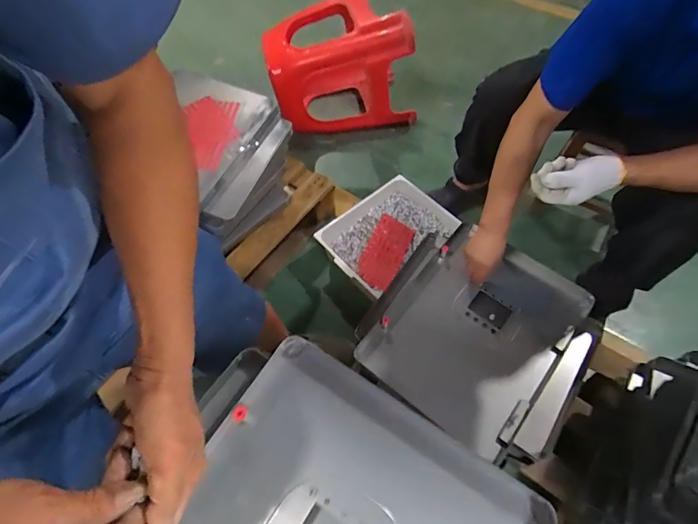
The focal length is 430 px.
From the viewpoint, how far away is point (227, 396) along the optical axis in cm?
54.7

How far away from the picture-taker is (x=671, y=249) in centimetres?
89.5

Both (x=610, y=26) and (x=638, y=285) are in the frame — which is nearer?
(x=610, y=26)

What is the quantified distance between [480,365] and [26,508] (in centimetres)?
80.2

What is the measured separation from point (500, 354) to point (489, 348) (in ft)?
0.083

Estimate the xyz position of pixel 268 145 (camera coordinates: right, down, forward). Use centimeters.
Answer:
(-21.3, -30.6, 112.1)

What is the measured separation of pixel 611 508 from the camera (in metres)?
0.803

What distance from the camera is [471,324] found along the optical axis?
3.135 ft

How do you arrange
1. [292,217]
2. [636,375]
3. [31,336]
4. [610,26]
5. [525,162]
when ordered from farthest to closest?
[292,217] → [636,375] → [525,162] → [610,26] → [31,336]

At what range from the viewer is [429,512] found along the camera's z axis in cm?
50.1

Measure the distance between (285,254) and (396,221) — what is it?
1.239 ft

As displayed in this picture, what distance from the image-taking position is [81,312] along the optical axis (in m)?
0.360

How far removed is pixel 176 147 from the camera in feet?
0.993

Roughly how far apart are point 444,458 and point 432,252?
643 mm

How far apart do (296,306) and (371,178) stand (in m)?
0.609

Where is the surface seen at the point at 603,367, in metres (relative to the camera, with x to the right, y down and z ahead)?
(0.619, 0.256, 1.035)

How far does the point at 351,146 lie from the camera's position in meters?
1.617

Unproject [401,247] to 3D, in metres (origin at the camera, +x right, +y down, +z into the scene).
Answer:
(0.152, -0.041, 1.228)

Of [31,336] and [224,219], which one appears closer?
[31,336]

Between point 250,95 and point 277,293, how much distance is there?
57.3 cm

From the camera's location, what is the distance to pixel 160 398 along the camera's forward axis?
0.986ft

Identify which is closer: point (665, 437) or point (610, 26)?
point (610, 26)

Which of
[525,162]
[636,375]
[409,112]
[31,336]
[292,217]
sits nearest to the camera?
[31,336]
